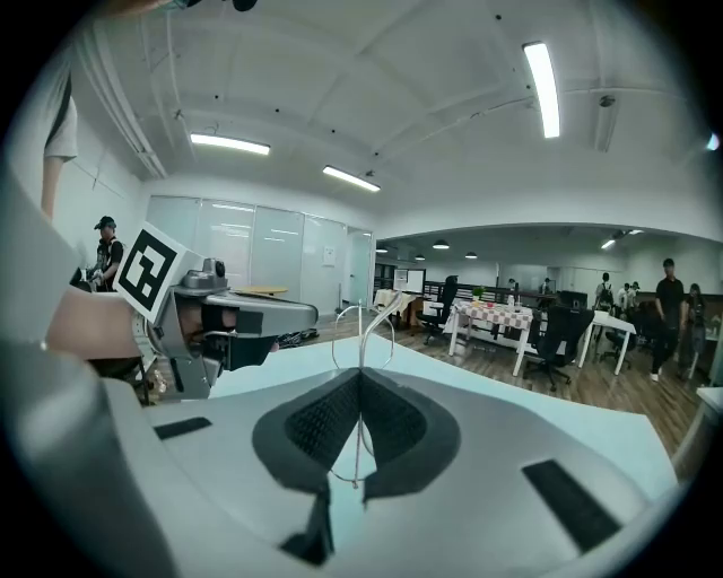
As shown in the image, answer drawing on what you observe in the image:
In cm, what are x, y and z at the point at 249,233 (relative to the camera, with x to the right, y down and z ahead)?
(-215.7, -103.0, 287.6)

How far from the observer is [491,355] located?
6.819 feet

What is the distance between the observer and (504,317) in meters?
1.61

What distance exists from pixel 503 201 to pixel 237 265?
497.1 centimetres

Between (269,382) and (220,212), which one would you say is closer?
(269,382)

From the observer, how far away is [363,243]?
190.20 inches

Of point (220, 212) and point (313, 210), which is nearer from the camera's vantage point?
point (220, 212)

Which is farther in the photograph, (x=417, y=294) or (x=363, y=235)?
(x=363, y=235)

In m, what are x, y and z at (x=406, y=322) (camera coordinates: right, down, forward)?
(0.983, 0.782, 3.580)

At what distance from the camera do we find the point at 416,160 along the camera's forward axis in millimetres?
3090

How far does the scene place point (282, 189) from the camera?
313.9cm

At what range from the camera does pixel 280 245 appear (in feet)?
10.76

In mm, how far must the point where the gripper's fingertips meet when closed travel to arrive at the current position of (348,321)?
3790

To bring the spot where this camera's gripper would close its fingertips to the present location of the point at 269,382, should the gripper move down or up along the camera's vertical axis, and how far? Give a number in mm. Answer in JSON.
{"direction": "down", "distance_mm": 217}

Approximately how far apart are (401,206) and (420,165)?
1.10 meters

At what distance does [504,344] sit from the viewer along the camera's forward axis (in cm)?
229.9

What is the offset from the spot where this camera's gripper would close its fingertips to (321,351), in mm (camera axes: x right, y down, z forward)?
(-149, 207, 535)

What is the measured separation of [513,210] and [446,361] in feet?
8.88

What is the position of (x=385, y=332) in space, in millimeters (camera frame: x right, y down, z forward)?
(471, 871, 3124)

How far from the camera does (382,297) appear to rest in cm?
324.1

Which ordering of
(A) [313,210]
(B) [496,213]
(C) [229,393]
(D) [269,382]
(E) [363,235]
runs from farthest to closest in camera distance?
(E) [363,235] > (A) [313,210] > (B) [496,213] > (D) [269,382] > (C) [229,393]

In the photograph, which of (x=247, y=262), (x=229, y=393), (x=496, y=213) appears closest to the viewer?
(x=229, y=393)

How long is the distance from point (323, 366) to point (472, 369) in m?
2.08

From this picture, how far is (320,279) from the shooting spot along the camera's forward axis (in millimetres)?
3916

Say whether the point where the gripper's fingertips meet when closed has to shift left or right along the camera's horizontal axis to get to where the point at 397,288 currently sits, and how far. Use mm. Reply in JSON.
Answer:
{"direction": "right", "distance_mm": 725}

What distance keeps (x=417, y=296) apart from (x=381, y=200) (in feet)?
10.27

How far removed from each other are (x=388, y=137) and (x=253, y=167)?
270.1 centimetres
